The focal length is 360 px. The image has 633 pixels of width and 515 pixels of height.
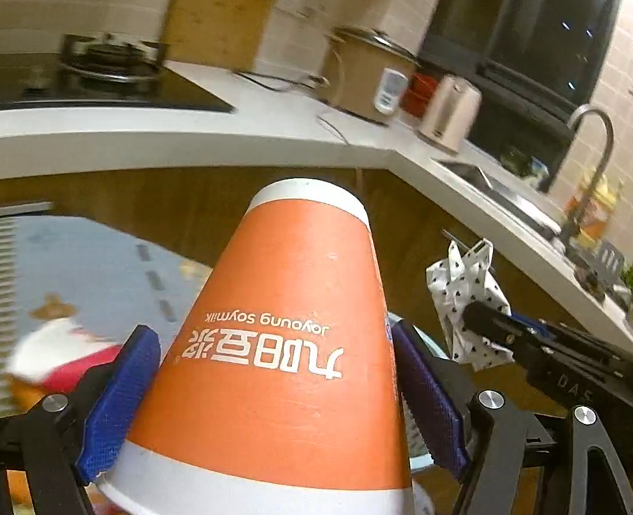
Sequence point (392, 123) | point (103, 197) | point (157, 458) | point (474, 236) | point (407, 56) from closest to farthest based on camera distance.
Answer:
1. point (157, 458)
2. point (103, 197)
3. point (474, 236)
4. point (407, 56)
5. point (392, 123)

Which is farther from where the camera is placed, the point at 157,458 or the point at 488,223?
the point at 488,223

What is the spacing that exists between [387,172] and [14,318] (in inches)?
29.95

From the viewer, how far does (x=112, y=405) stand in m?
0.069

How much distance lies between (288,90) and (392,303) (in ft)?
2.057

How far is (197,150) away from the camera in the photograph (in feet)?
1.423

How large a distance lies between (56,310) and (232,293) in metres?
0.255

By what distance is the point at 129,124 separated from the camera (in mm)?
359

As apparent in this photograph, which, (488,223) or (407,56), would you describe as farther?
(407,56)

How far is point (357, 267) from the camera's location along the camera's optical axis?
0.115 meters

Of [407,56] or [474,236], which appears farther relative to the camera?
[407,56]

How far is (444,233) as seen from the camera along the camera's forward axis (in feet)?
2.414

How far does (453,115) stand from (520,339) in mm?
999

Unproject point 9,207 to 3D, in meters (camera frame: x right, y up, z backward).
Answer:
(-0.341, 0.051, -0.291)

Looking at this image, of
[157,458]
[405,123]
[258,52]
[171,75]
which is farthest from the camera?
[405,123]

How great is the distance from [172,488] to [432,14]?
1.669 meters

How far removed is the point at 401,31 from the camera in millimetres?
1103

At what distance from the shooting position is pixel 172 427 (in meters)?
0.068

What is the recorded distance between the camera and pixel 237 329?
0.286 ft

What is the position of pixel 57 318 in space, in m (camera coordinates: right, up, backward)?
(-0.219, -0.056, -0.247)

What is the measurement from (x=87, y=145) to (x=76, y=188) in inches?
2.50

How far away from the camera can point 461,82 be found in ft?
3.098

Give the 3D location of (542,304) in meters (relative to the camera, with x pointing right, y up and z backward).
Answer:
(0.451, -0.099, -0.610)
